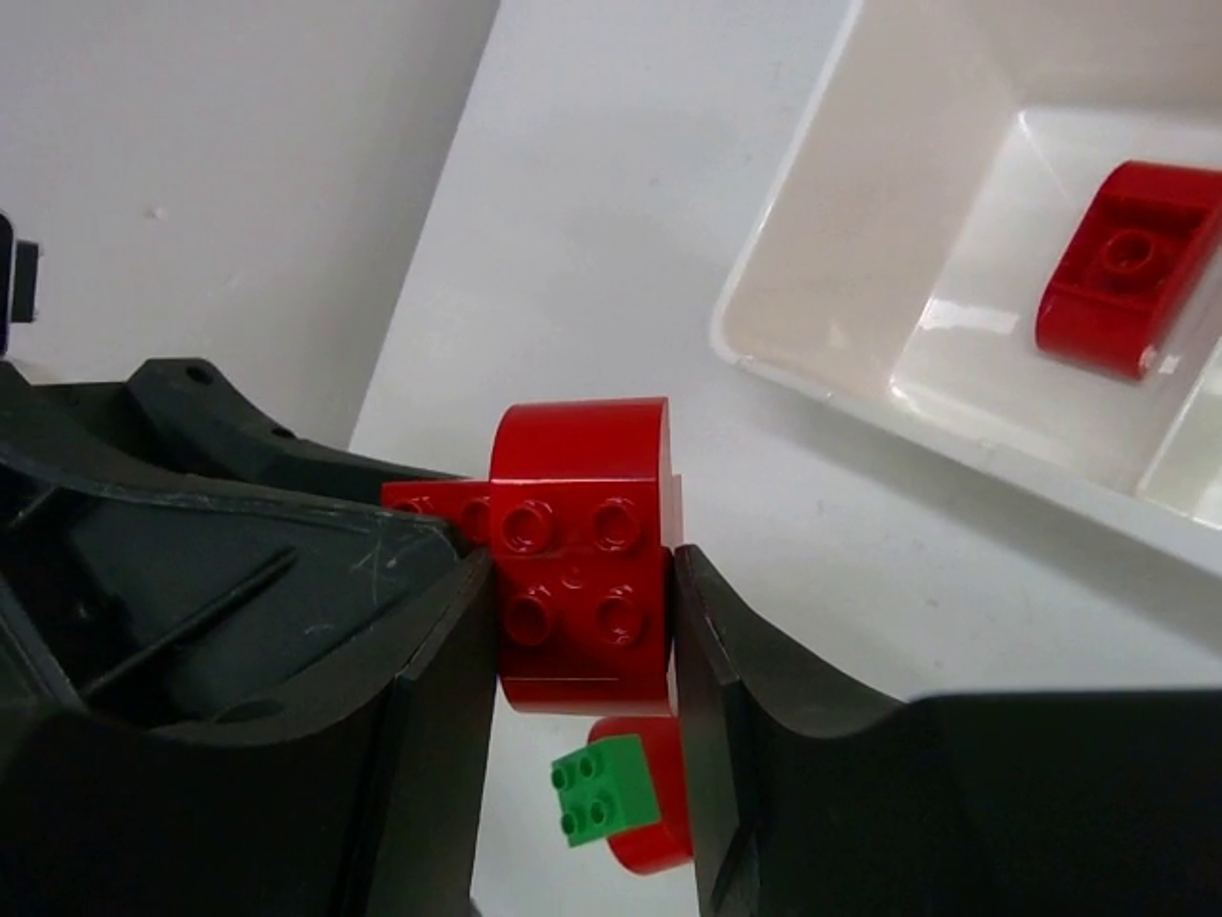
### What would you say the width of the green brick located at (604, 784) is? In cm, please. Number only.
3.5

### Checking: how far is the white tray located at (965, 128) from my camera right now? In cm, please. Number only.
25.6

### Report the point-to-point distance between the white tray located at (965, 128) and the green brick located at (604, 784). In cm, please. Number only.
26.0

